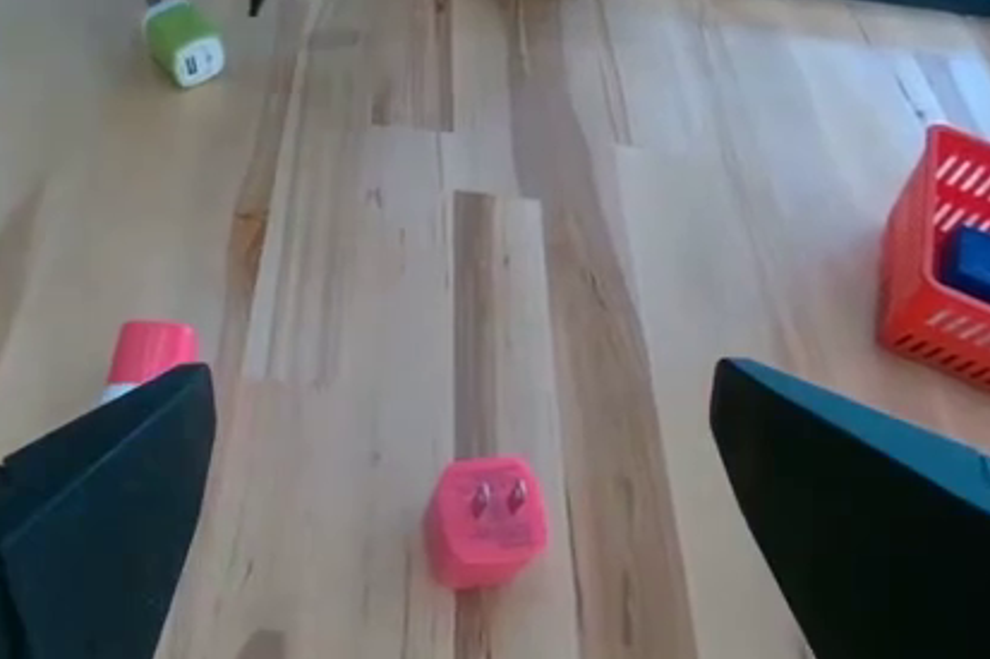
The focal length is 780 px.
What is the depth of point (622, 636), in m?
0.28
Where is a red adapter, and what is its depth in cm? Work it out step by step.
Position in the image: (483, 521)
Edge pixels: (476, 458), (494, 584)
Span in pixels = sqrt((494 - 476)^2 + (584 - 458)^2) = 127 px
Actual span: about 4.2 cm
Depth = focal length * actual span / span in pixels = 780 * 4.2 / 127 = 25.8 cm
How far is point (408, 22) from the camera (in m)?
0.46
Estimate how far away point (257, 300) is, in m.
0.34
